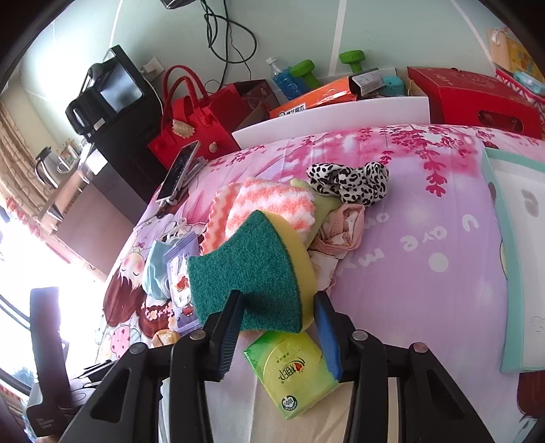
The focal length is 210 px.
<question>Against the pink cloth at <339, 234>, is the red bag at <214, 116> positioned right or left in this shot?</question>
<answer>Left.</answer>
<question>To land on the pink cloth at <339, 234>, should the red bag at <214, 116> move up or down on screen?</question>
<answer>Down.</answer>
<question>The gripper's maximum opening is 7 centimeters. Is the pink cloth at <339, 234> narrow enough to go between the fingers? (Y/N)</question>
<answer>Y.</answer>
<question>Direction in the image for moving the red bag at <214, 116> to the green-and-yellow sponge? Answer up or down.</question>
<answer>Down.</answer>
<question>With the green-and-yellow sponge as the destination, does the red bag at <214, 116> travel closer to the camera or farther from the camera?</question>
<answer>Closer.</answer>
